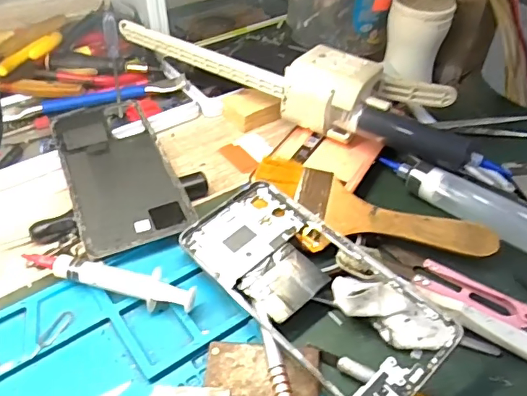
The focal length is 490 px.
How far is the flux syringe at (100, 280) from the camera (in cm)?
29.7
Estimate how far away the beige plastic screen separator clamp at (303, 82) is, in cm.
41.7
